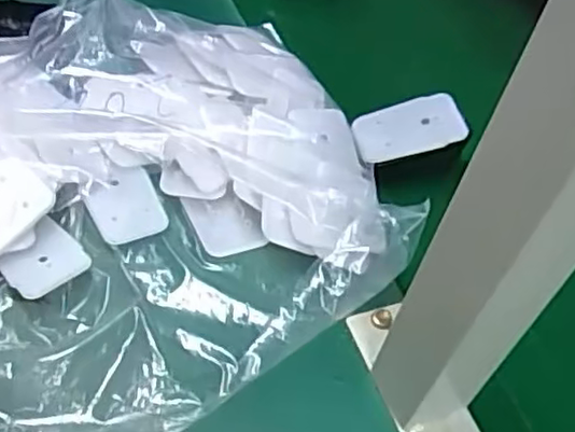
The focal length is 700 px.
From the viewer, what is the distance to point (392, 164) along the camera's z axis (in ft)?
1.529

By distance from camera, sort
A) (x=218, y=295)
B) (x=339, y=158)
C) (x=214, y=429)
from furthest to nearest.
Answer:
(x=339, y=158)
(x=218, y=295)
(x=214, y=429)

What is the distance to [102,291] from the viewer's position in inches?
15.30

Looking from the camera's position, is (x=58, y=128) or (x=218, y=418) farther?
(x=58, y=128)

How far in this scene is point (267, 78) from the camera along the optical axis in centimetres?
46.5

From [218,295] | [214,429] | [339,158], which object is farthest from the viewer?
[339,158]

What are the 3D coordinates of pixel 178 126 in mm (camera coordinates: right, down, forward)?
(-66, -54, 415)

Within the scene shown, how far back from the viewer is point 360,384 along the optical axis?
0.374 m

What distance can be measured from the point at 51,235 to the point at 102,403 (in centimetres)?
10.9

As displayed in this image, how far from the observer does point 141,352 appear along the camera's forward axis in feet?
1.186

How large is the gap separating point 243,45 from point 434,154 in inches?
5.92

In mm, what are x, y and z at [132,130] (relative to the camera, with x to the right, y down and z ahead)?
(-93, -51, 413)

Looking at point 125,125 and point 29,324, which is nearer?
point 29,324

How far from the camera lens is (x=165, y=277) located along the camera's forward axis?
0.405 m

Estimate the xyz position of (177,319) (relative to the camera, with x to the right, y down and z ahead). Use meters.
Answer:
(-0.062, 0.058, 0.384)

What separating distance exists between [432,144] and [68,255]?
0.791ft

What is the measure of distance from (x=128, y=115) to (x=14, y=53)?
0.108 metres

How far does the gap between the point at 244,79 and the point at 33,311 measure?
0.207 metres

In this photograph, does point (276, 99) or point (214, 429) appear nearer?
point (214, 429)

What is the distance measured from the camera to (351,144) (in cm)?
46.3

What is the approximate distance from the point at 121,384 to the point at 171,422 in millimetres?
33

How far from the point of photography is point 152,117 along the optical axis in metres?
0.415

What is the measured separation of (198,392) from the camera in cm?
35.8
